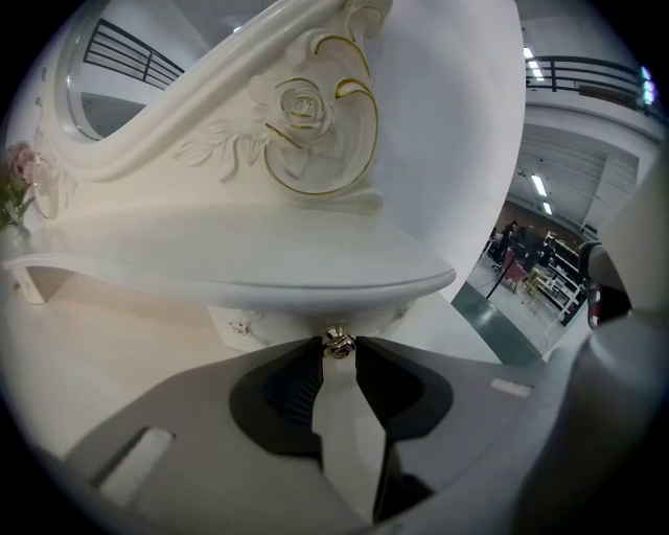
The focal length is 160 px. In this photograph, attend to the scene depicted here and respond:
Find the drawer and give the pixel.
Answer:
[250, 324]

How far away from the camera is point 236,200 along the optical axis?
0.145 meters

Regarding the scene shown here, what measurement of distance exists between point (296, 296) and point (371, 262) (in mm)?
47

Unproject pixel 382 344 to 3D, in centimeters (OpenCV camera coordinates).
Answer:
(2.7, 4.7, 8.4)

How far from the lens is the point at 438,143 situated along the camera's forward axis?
0.214 metres

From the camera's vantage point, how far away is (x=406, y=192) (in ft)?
0.825

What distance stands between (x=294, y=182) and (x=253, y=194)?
4.5cm

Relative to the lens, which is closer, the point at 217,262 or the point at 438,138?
the point at 217,262

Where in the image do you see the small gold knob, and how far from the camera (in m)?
(338, 340), 0.100 m

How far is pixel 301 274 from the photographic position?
0.071 metres

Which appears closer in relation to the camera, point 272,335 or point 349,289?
point 349,289

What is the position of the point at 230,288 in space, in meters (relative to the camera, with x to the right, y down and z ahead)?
(-0.051, 0.012, 0.069)

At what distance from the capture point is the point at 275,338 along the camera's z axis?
4.08 inches

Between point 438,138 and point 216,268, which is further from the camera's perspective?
point 438,138

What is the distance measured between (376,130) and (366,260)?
150mm

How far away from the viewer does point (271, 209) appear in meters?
0.148

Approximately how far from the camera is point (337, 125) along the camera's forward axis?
129mm

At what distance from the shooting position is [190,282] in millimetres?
53

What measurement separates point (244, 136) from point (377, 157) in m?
0.181
